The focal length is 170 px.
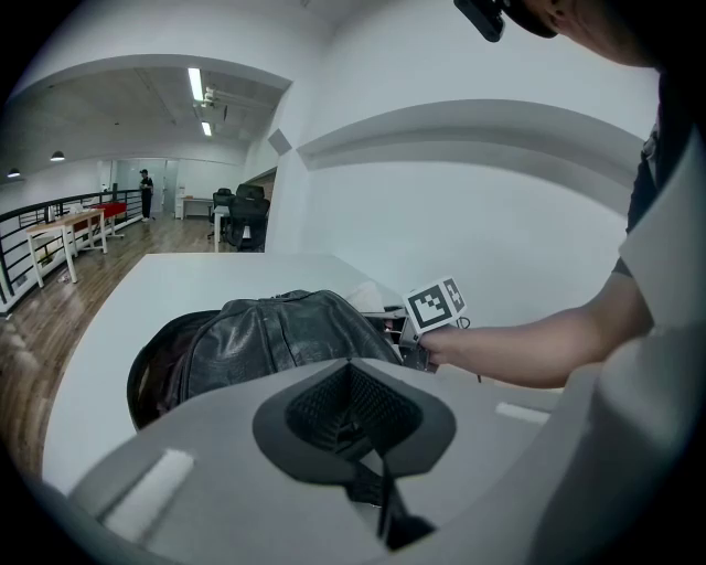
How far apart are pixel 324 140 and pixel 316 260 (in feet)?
2.689

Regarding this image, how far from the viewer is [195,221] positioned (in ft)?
12.964

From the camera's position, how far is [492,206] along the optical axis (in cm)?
41.2

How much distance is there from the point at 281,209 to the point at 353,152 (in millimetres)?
772

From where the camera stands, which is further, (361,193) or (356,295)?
(361,193)

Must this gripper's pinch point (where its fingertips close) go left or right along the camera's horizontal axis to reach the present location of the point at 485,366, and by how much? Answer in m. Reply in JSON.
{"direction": "right", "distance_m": 0.195}

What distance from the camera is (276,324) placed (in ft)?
0.830

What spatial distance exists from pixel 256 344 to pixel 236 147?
19.943 ft

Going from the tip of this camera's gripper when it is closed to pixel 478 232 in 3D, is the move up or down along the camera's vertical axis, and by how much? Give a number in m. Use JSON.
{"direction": "up", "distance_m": 0.214}

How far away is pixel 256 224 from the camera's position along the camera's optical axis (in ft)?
6.270

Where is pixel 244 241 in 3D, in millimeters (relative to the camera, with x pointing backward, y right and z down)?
(-1924, -1304, -504)

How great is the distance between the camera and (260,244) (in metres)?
2.069

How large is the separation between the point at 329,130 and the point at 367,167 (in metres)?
0.342

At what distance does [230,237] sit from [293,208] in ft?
3.701

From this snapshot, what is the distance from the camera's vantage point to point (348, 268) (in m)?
0.884

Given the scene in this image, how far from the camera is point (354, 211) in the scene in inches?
35.54

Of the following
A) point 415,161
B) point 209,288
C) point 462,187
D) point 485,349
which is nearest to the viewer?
point 485,349

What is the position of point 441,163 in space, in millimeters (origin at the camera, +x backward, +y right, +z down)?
(-516, 375, -454)

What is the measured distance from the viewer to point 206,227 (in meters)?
3.657

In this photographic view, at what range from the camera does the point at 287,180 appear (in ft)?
4.085

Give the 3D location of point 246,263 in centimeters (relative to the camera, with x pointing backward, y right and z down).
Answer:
(-63.6, -41.5, -7.1)

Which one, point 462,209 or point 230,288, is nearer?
point 230,288

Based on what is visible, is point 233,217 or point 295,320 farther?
point 233,217

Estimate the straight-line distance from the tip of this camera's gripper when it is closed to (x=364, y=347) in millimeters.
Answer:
130

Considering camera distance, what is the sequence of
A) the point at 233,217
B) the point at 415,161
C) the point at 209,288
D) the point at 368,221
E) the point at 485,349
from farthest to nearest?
1. the point at 233,217
2. the point at 368,221
3. the point at 415,161
4. the point at 209,288
5. the point at 485,349

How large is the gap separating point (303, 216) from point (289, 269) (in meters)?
0.868

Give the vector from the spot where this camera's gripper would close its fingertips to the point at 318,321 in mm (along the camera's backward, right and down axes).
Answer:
(-162, -54, 17)
